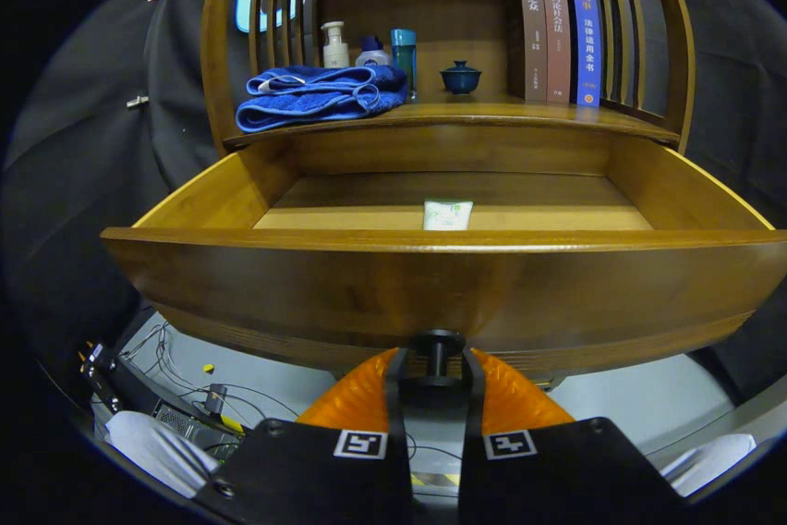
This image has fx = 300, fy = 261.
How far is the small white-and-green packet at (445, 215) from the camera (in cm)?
30.0
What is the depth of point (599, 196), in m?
0.347
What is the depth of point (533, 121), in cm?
25.3
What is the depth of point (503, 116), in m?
0.255
